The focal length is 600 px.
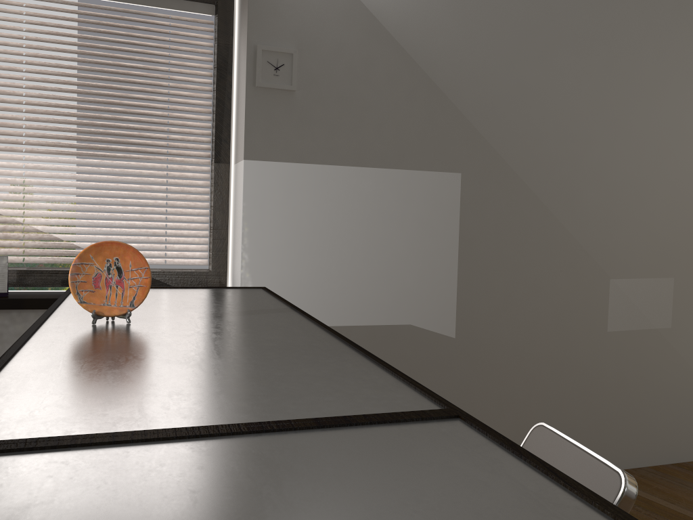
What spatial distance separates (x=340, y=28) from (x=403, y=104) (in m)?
0.46

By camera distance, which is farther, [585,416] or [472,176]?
[585,416]

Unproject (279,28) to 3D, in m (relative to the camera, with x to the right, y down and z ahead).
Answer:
(-0.30, -1.04, 2.68)

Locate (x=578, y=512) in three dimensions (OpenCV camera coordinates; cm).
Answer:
(22, 24, 56)

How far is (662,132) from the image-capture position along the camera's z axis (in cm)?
341

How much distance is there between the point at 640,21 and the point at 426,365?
2.23 metres

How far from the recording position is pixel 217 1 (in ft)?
9.34

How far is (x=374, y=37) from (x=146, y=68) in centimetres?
108

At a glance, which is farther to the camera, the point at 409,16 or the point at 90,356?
the point at 409,16

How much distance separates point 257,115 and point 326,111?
32 centimetres

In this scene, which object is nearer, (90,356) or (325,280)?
(90,356)

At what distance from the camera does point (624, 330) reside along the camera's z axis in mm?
3438

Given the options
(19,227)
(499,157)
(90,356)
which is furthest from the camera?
(499,157)

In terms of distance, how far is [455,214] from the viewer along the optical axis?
3035 millimetres

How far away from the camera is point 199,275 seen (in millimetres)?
2917

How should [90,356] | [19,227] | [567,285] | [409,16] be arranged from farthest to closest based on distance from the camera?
[567,285], [409,16], [19,227], [90,356]

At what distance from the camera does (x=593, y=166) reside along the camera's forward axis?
129 inches

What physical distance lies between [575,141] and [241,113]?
1.78 meters

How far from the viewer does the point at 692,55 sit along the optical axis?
3440 millimetres

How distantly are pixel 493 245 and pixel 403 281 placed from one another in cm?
54

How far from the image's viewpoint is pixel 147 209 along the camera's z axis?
9.37 ft

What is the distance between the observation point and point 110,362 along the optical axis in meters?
1.05

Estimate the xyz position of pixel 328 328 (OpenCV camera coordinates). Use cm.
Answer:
(-4, 16, 144)
